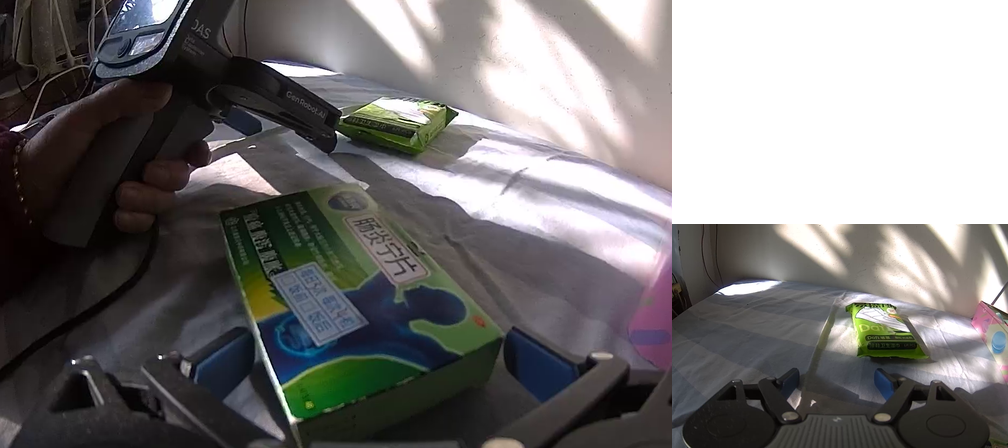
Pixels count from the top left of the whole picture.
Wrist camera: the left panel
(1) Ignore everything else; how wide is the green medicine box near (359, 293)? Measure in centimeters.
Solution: 6.9
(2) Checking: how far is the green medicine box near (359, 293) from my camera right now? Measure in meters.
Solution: 0.129
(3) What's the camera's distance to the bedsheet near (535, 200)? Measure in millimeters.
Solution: 294
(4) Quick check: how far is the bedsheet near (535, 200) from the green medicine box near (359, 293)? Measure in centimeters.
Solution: 21.2
